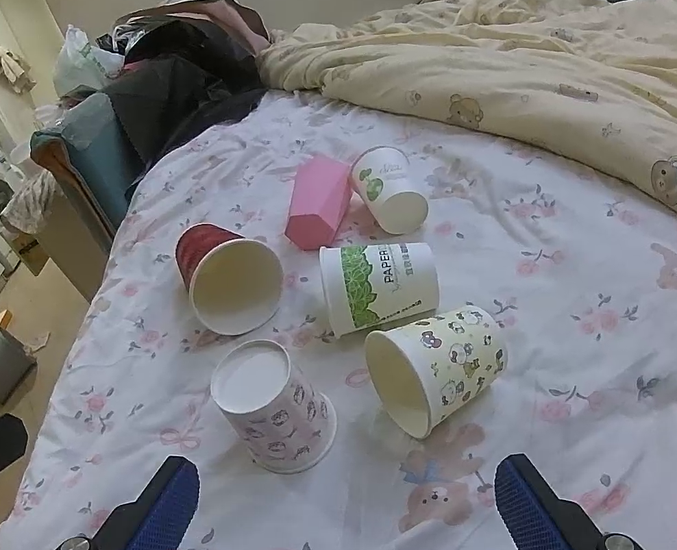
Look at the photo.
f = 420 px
<question>Could you estimate how far the cream bear-print quilt near (604, 77) is from the camera? Use a full sentence. (Use 'NOT_FOUND' if it's out of view.)</question>
<answer>The cream bear-print quilt near (604, 77) lies at roughly 461 mm from the camera.</answer>
<question>Point to a yellow cartoon cup, then give the depth in millimeters. (Use 'NOT_FOUND' if it's out of view.)</question>
<answer>(436, 371), 222 mm</answer>
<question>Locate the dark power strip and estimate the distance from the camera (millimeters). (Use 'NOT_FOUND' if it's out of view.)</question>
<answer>NOT_FOUND</answer>
<question>How far apart are the pink faceted cup near (317, 205) and the spot at (123, 173) in real space, point to point? Use a full sentence. (Use 'NOT_FOUND' if it's out of view.)</question>
<answer>Measured in 3D, the distance from the pink faceted cup near (317, 205) to the spot at (123, 173) is 451 mm.</answer>
<question>Which of the two, the spot at (46, 129) or the spot at (66, 393), is further from the camera? Use a full sentence.</question>
<answer>For the spot at (46, 129) versus the spot at (66, 393), the deeper object is the spot at (46, 129).</answer>
<question>In this picture, how far from the camera is the spot at (303, 356)? Use a full sentence.</question>
<answer>The camera sees the spot at (303, 356) at a depth of 334 mm.</answer>
<question>Give a pixel on a green-leaf paper cup, and its distance along the optical axis in millimeters. (Use 'NOT_FOUND' if it's out of view.)</question>
<answer>(377, 289), 301 mm</answer>
